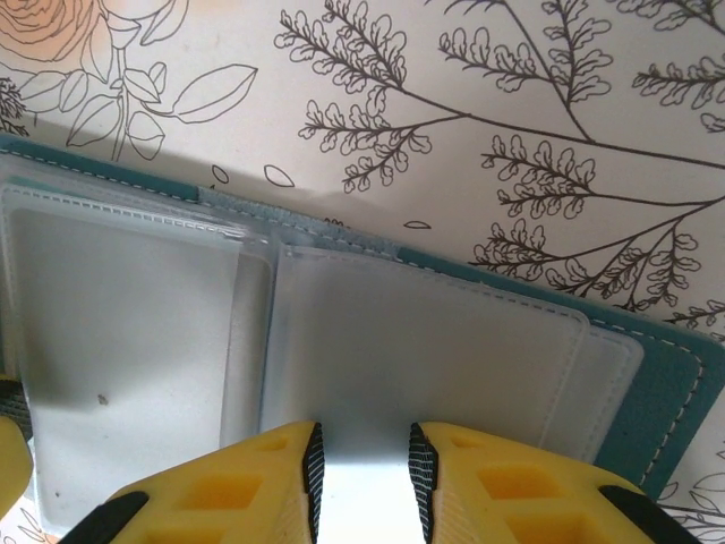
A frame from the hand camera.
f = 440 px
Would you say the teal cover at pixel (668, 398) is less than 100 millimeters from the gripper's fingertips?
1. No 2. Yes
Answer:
2.
